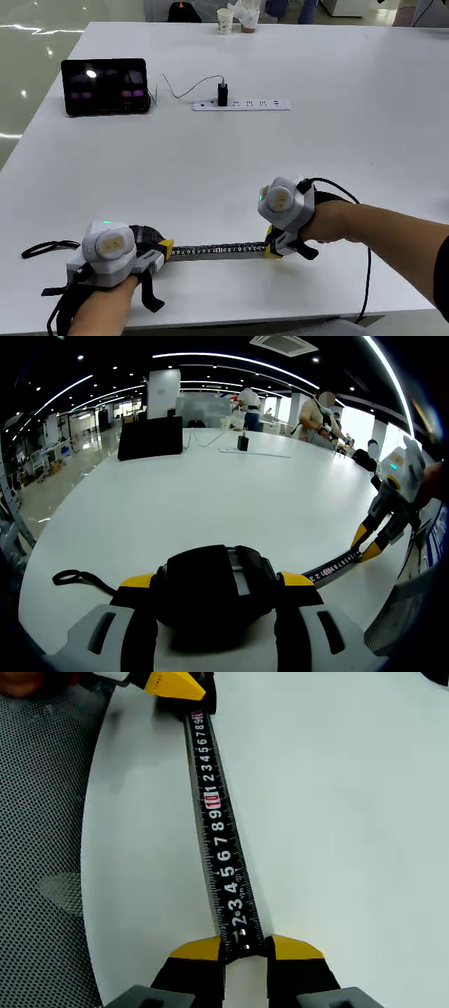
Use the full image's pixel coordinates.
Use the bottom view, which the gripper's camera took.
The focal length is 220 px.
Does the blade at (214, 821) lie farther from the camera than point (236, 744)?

no

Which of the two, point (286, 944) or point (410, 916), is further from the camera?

point (410, 916)

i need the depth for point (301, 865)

139mm

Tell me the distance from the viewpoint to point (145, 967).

131mm

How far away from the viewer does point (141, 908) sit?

145mm

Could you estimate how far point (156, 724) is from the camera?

202mm

